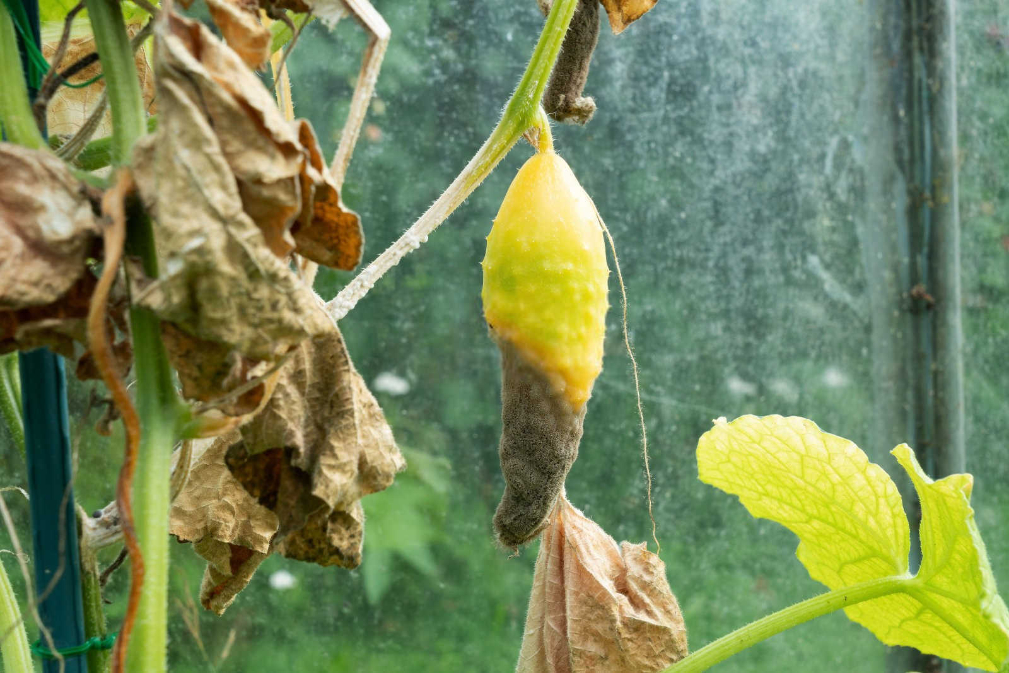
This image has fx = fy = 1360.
[INFO] the green plant tie at 74,649 depth estimate: 29.5 cm
